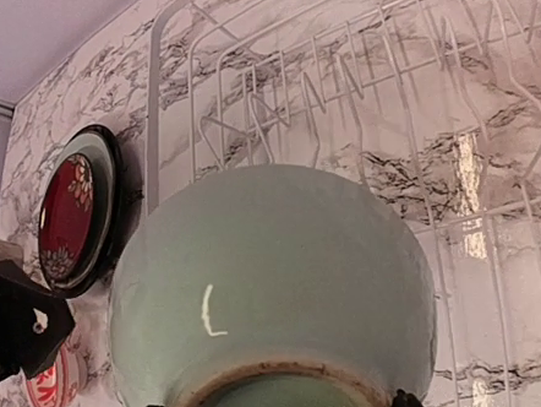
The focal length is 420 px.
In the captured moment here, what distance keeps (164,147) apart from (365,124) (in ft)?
0.757

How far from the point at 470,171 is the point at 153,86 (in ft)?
1.220

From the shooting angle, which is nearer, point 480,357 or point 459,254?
point 480,357

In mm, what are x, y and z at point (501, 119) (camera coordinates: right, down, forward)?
(152, -56, 247)

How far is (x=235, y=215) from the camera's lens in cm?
11.5

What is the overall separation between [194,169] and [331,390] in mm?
340

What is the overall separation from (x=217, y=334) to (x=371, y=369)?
3.6 cm

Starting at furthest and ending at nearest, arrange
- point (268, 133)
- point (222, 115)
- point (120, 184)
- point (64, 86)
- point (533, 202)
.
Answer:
point (64, 86)
point (120, 184)
point (222, 115)
point (268, 133)
point (533, 202)

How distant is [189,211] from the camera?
0.124 meters

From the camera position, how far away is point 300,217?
0.112 m

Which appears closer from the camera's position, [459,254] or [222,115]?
[459,254]

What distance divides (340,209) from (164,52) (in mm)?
443

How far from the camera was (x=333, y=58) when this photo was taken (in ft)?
1.102

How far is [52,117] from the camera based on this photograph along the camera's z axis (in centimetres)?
67.0

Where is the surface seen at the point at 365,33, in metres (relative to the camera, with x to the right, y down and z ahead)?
(0.078, -0.139, 0.322)

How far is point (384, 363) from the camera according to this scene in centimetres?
9.2

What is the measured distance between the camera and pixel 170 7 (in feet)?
1.655

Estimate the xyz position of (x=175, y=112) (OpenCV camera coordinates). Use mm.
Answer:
(-103, -100, 447)

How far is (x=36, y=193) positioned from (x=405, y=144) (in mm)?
616

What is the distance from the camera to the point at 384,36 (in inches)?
12.22

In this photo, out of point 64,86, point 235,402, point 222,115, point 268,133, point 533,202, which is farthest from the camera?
point 64,86

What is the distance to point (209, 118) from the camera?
41.1cm
